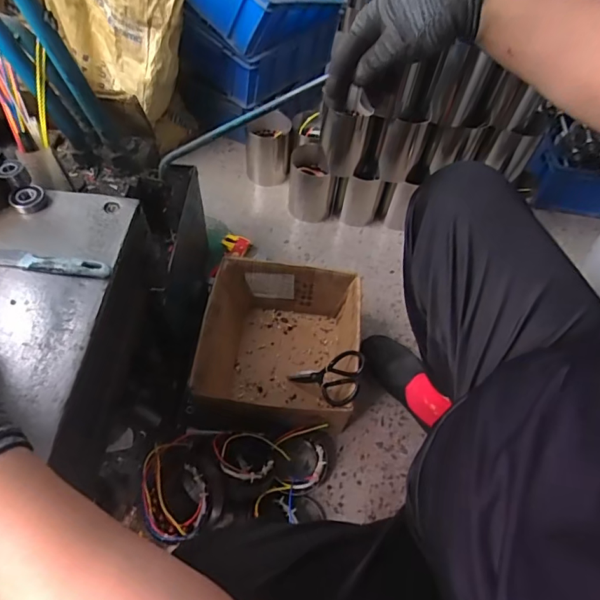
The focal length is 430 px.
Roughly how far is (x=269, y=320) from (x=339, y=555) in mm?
645

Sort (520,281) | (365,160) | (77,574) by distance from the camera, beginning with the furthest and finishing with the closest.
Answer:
(365,160), (520,281), (77,574)

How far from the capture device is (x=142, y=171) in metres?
0.721

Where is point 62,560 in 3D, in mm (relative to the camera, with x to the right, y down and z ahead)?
(-136, 149, 249)

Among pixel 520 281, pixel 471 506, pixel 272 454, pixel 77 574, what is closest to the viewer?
pixel 77 574

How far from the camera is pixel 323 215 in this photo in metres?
1.192

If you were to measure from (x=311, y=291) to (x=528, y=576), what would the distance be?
0.713 m

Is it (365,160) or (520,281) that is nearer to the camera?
(520,281)

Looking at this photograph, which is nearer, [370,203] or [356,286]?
[356,286]

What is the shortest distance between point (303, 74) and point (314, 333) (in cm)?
82.4

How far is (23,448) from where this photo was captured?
0.982ft

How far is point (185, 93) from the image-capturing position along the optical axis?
4.197 feet

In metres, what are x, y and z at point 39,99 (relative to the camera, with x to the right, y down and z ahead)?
(-0.358, -0.276, 0.597)

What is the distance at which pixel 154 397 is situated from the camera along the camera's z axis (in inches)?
32.33

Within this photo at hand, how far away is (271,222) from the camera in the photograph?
3.869 feet

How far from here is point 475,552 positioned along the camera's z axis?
1.063 ft

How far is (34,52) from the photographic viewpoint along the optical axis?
58.0 centimetres

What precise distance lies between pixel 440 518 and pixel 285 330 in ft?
2.056

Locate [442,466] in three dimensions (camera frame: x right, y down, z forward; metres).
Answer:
(0.131, 0.153, 0.399)

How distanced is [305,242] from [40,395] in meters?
0.818

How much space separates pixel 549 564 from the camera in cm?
25.6

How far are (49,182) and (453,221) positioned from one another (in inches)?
21.58

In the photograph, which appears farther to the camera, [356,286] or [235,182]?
[235,182]
